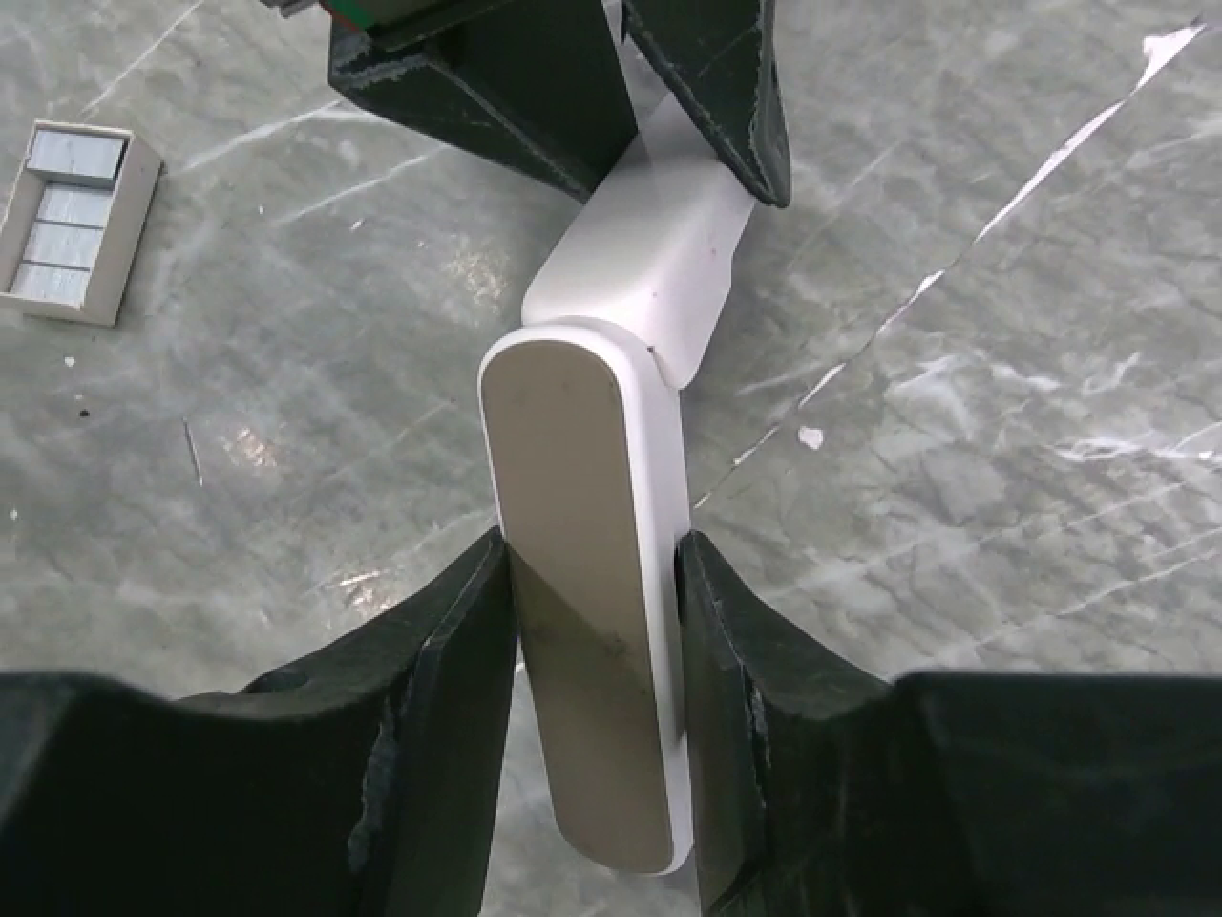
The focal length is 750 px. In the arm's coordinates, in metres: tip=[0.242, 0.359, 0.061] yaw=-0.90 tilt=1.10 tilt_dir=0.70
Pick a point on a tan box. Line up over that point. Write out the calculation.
Tan box: pixel (86, 180)
Spot straight below the gripper: (598, 547)
Error right in the image ≈ -0.150 m
Error up in the image ≈ 0.106 m
Image right, in the arm's axes = (cos(yaw), sin(yaw)) = (cos(-0.90), sin(-0.90)) = (0.622, -0.783)
Image up, in the arm's axes = (-sin(yaw), cos(yaw)) = (0.783, 0.622)
Move = error right × image right + error up × image up = -0.150 × (0.622, -0.783) + 0.106 × (0.783, 0.622) = (-0.010, 0.183) m
Goal = tip + move = (0.242, 0.359) + (-0.010, 0.183) = (0.232, 0.542) m
Distance to move = √((-0.010)² + 0.183²) = 0.183 m
Lined up before moving (within 0.02 m)? 0.183 ≥ 0.02, so no
